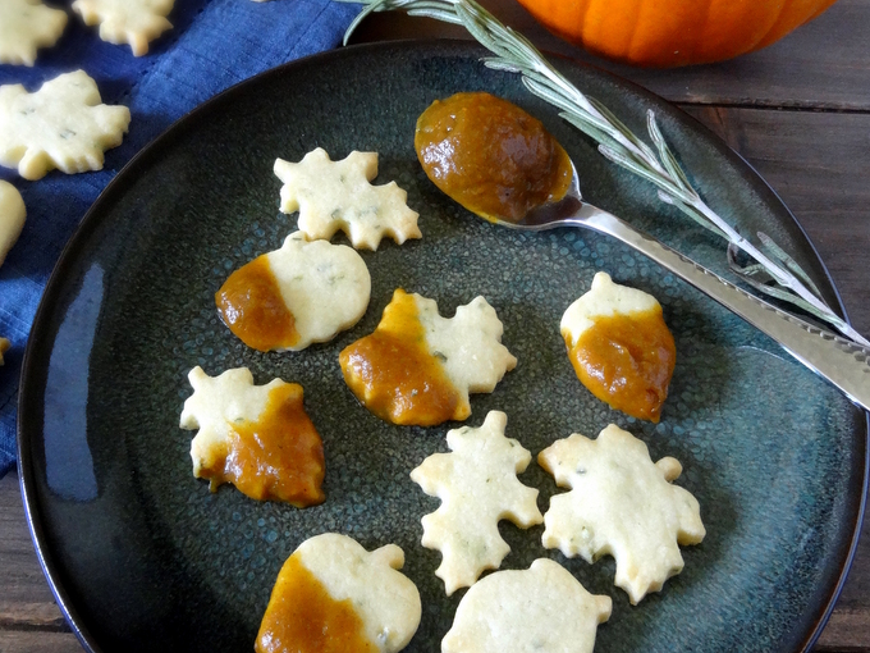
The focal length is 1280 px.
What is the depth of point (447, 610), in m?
0.315
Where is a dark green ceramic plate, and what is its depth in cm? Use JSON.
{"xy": [229, 548], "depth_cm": 31.9}
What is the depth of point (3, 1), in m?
0.409
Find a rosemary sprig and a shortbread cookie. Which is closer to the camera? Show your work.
Rosemary sprig: at (596, 128), depth ≈ 36.3 cm
Shortbread cookie: at (621, 508), depth ≈ 32.1 cm
Compare the depths: 32.1 < 36.3
Answer: shortbread cookie
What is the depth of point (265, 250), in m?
0.361
